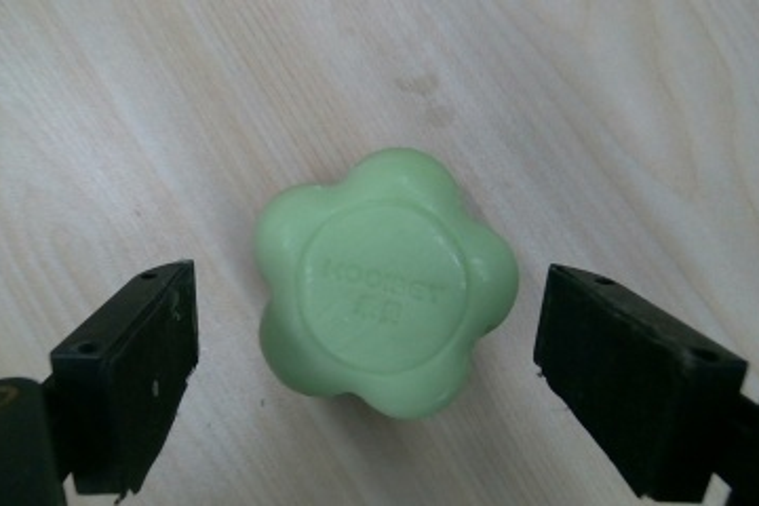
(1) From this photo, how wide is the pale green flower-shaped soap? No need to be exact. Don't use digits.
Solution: Six centimetres
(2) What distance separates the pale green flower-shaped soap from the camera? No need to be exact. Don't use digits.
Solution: Ten centimetres
